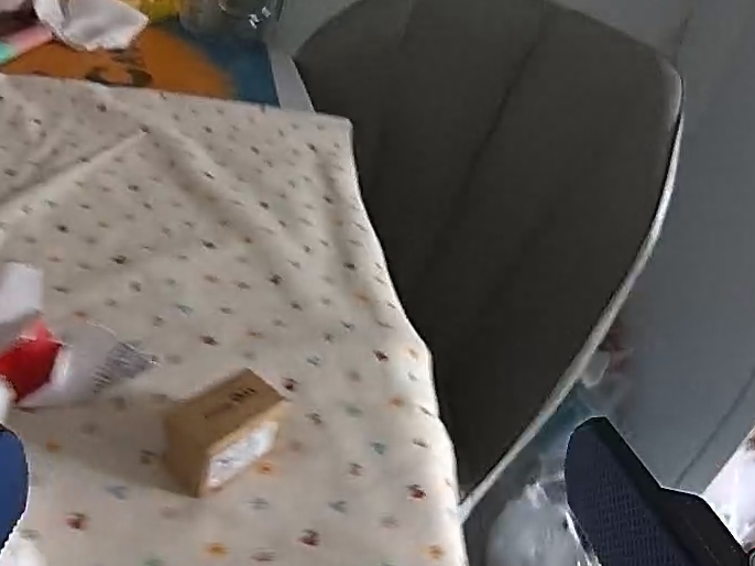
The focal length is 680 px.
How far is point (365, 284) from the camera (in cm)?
41.3
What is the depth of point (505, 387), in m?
0.681
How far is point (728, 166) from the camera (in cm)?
94.1
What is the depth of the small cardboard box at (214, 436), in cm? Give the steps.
Actual span: about 5.5 cm
Opposite edges: (164, 465), (284, 397)
Apparent span = sqrt((284 - 164)^2 + (465 - 397)^2) = 138 px
Distance = focal length * actual span / apparent span = 680 * 5.5 / 138 = 27.1 cm
